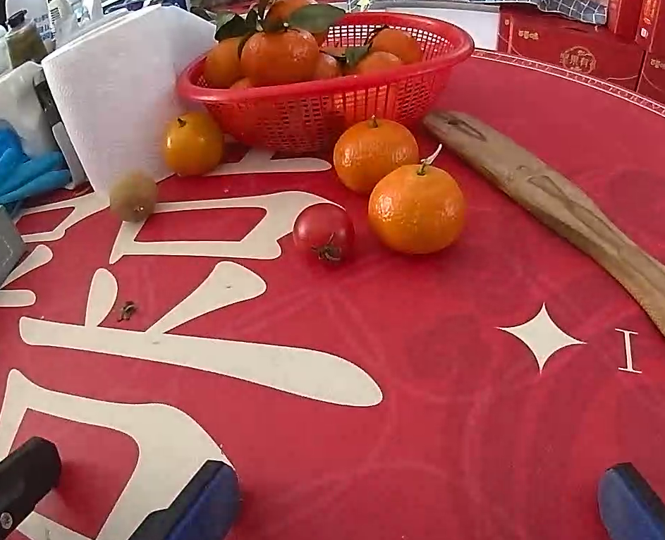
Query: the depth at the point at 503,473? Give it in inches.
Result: Looks like 4.0 in.
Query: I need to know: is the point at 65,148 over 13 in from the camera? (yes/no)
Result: no
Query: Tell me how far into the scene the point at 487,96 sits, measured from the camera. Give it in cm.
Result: 27.2 cm.
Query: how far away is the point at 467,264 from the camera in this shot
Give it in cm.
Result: 15.8 cm, roughly.
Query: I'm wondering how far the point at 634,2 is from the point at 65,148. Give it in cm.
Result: Estimated: 145.1 cm.
